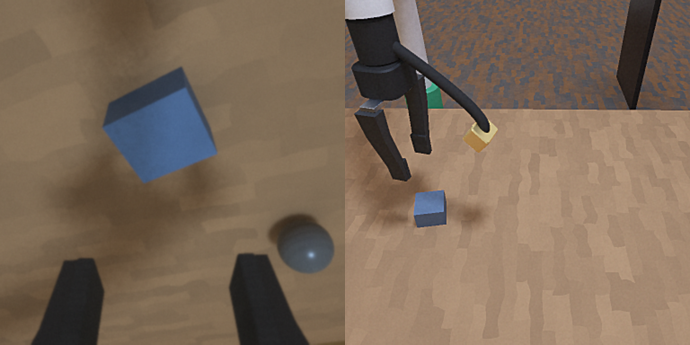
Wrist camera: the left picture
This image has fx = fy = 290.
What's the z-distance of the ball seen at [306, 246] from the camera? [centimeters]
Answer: It's roughly 22.2 centimeters from the lens.
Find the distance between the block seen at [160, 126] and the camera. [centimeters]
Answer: Somewhere near 15.6 centimeters.
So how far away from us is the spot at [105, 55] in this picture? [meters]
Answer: The depth is 0.159 meters.
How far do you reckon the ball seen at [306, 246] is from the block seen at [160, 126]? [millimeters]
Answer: Looks like 149 millimeters.
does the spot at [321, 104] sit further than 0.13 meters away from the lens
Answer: Yes
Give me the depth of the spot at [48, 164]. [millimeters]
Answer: Maybe 204 millimeters.
